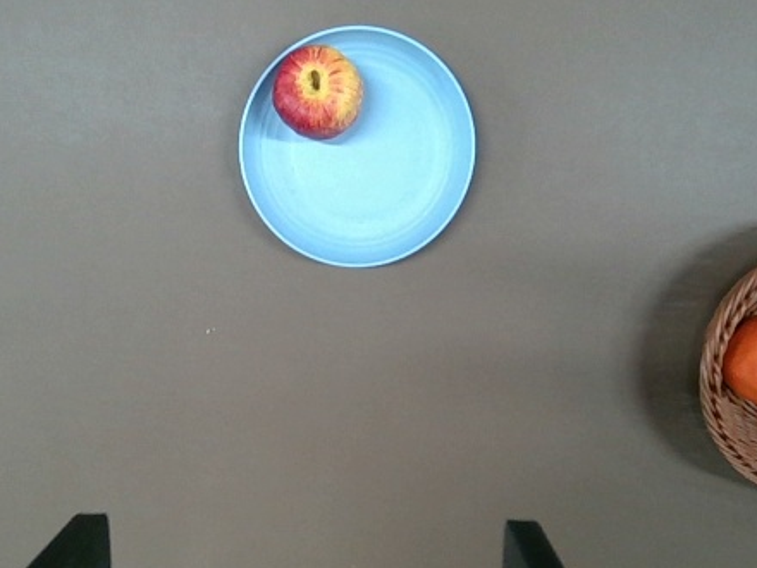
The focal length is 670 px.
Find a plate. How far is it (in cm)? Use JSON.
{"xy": [387, 172], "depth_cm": 58.5}
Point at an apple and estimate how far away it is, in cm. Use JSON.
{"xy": [315, 90], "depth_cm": 52.0}
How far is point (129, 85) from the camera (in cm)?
57.7
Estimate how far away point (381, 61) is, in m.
0.562
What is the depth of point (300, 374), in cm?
63.1
